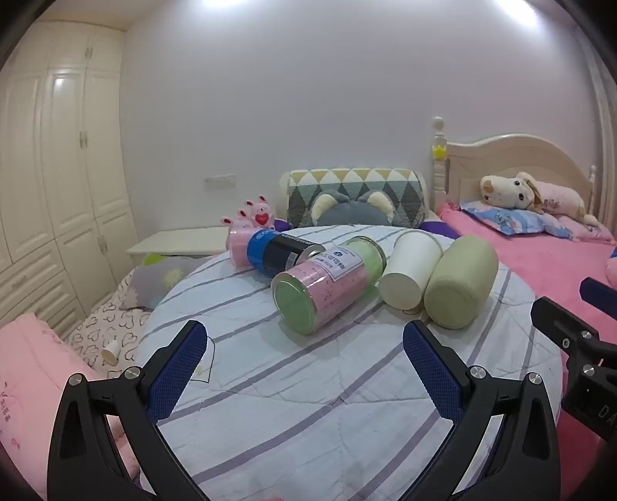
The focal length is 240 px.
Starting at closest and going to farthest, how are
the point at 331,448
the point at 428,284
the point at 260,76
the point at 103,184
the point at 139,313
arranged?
the point at 331,448 < the point at 428,284 < the point at 139,313 < the point at 260,76 < the point at 103,184

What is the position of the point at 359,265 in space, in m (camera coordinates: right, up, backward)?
(0.061, -0.013, -0.249)

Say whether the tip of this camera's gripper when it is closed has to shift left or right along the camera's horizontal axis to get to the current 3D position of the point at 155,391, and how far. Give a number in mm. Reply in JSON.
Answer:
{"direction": "left", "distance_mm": 49}

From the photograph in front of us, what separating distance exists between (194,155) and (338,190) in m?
0.95

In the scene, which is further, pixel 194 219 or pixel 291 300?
pixel 194 219

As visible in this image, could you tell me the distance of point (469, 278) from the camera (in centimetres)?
18.6

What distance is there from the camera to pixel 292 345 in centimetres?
21.4

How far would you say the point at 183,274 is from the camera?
0.99 meters

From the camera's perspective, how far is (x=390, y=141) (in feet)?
3.60

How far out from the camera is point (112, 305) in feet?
3.23

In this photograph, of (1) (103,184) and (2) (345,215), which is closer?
(2) (345,215)

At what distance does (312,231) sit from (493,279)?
0.37 meters

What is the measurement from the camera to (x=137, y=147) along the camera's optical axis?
134.9 centimetres

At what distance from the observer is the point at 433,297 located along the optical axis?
0.684 ft

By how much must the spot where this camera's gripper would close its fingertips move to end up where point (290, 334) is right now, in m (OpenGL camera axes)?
(-0.012, -0.047, -0.100)

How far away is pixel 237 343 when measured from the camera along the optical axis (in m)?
0.22

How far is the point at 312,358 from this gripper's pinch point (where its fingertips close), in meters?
0.09

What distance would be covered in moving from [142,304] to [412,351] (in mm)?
1211

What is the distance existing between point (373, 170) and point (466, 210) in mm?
546

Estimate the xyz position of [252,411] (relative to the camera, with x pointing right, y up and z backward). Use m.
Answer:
(-0.038, -0.119, -0.147)

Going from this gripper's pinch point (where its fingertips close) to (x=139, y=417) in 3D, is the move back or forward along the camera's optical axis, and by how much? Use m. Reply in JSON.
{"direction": "back", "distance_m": 0.089}

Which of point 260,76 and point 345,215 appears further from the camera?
point 260,76

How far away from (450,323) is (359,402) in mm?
124

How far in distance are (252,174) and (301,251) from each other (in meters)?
1.17

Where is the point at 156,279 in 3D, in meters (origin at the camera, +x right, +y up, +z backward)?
(-0.701, -0.130, -0.981)

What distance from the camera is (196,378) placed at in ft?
0.57

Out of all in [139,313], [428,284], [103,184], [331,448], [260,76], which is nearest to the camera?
[331,448]
